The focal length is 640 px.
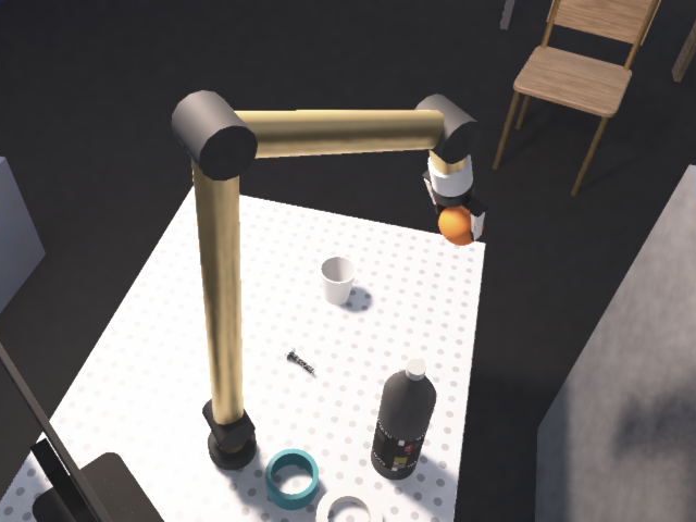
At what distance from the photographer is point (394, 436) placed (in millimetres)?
1071

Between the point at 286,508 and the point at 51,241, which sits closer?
the point at 286,508

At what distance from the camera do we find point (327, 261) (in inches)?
56.53

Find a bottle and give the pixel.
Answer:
[402,421]

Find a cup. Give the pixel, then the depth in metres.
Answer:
(337,273), 1.469 metres

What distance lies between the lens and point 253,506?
3.717 ft

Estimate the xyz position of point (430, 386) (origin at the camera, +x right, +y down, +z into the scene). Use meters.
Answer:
(0.130, 0.200, 1.023)

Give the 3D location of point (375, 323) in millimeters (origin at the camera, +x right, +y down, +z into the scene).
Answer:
(62, 140, 1431)

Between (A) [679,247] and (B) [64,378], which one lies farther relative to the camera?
(B) [64,378]

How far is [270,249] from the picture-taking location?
156.6 cm

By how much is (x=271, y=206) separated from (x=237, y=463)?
732 millimetres

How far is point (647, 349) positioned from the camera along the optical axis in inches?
54.05

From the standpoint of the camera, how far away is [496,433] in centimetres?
216.2

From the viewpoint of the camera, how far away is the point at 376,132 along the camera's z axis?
805mm

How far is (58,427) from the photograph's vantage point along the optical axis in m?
1.21

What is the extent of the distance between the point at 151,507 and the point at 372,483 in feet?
1.31

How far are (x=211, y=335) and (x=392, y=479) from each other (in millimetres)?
486

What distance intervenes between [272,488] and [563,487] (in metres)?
0.98

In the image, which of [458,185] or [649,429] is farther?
[649,429]
